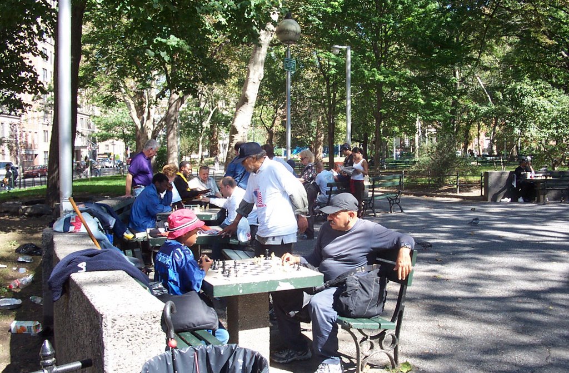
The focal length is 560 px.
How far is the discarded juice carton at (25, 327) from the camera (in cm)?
569.1
